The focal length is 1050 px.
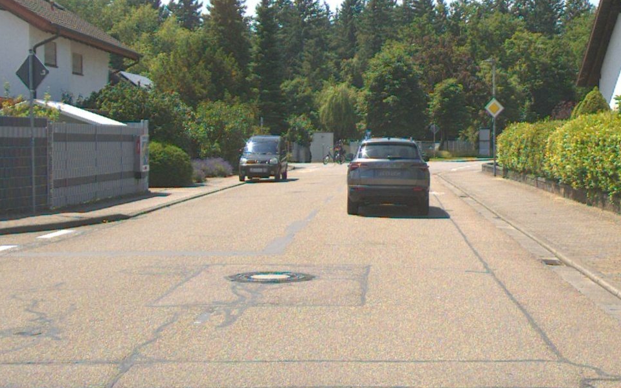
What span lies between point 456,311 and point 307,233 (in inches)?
319

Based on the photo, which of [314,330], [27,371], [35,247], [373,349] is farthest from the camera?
[35,247]

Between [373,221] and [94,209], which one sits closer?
[373,221]

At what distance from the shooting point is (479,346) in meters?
7.94

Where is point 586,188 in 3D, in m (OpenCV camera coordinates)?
(6.49, -0.11, 24.24)

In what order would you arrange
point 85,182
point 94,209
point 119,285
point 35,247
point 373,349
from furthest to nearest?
point 85,182 → point 94,209 → point 35,247 → point 119,285 → point 373,349

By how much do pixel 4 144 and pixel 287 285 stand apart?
12639 mm

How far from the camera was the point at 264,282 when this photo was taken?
11201 mm

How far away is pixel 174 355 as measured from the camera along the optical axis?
24.8 ft

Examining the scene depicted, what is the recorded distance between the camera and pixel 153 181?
120ft

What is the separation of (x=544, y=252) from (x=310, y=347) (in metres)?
7.91

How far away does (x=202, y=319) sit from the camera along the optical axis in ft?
29.8

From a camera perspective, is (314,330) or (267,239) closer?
(314,330)

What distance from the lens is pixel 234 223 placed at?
19.7m

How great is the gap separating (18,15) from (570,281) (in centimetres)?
2896

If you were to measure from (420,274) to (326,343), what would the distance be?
438 cm

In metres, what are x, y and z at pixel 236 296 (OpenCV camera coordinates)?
(-0.71, 0.95, 10.35)

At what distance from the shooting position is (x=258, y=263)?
12.9 metres

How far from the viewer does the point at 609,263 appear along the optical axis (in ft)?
42.5

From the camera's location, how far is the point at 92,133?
26.8m

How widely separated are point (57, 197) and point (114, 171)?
16.0 feet

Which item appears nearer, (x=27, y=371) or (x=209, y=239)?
(x=27, y=371)

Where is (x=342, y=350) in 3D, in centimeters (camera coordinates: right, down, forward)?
(24, 108, 769)
